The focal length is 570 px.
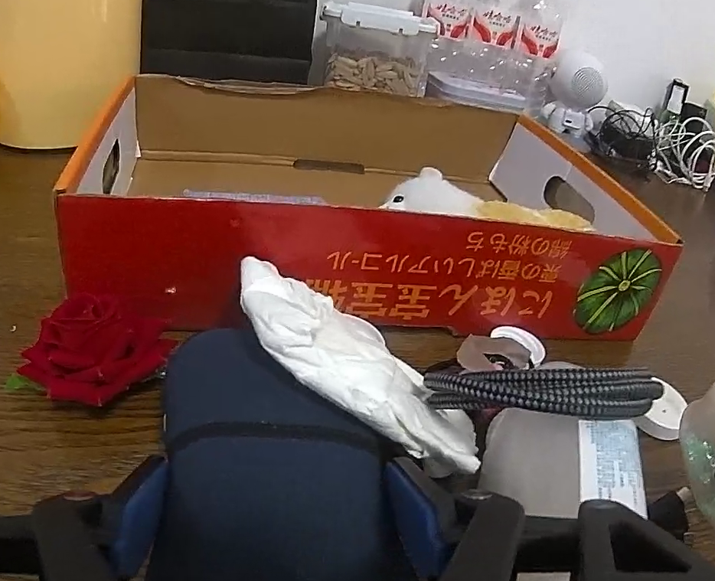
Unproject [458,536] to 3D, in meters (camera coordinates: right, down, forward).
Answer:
(0.019, 0.044, 0.096)

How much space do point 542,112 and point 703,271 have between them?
355 mm

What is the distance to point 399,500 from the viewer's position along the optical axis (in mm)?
126

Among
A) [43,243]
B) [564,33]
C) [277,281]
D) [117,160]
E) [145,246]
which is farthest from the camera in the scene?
[564,33]

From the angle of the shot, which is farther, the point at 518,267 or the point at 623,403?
the point at 518,267

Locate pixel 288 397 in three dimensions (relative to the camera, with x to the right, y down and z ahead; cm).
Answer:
(-1.9, 3.0, 15.9)

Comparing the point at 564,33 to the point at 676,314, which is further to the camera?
the point at 564,33

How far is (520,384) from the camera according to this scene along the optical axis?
0.547 ft

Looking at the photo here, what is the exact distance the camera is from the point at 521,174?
463 millimetres

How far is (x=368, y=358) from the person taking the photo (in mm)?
175

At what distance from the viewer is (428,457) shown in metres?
0.161

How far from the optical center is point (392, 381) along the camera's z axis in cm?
17.0

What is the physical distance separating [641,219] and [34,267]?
365mm

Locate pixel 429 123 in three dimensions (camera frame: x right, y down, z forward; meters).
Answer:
(0.063, -0.140, 0.466)

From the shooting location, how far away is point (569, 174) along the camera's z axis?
0.408 meters

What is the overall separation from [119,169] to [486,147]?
0.309 m

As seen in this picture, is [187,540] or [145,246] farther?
[145,246]

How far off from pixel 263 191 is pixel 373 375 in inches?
10.74

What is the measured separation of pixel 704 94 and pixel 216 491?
0.972 m

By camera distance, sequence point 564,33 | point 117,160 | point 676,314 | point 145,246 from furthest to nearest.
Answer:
1. point 564,33
2. point 676,314
3. point 117,160
4. point 145,246

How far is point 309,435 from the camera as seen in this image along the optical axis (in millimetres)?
145

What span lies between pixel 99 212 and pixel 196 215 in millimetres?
40

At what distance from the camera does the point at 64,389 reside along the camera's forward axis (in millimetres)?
191
